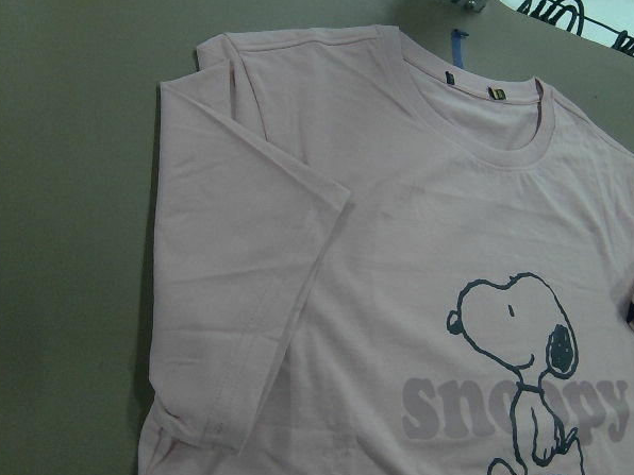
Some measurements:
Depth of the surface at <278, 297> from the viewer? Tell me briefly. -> About 11.1 in.
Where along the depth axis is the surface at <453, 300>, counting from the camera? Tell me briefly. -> About 13.2 in from the camera.
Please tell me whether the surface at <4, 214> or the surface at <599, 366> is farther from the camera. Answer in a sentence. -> The surface at <599, 366>, it's more distant.
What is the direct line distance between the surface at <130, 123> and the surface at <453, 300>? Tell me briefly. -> Just about 9.1 in.
